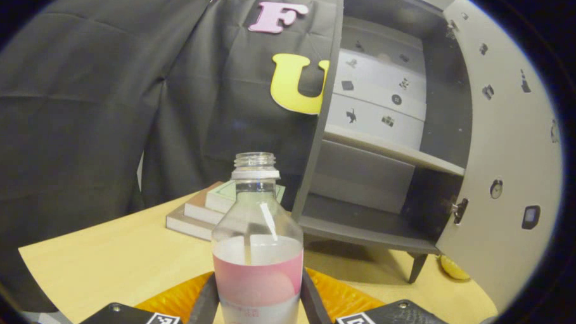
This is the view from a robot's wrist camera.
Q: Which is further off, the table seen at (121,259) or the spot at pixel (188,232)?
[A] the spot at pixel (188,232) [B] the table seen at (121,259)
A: [A] the spot at pixel (188,232)
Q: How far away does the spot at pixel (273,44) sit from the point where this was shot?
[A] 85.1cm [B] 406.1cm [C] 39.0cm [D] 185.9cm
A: [A] 85.1cm
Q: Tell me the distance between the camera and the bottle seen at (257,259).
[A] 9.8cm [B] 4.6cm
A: [A] 9.8cm
